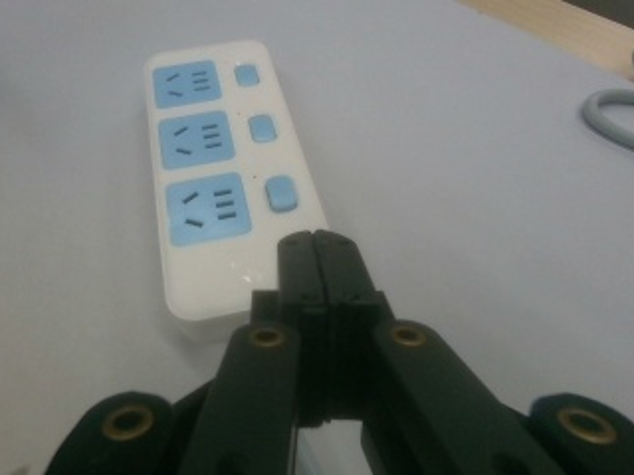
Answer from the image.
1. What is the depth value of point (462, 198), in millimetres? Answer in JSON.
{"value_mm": 234}
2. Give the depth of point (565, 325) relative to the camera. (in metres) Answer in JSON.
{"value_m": 0.201}
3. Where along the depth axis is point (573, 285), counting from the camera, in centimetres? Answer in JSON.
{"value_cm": 21.2}
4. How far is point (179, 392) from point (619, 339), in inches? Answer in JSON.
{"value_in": 7.5}
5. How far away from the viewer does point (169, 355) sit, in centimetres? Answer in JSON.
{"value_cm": 18.0}
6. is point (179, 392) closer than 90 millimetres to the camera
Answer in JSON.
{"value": false}
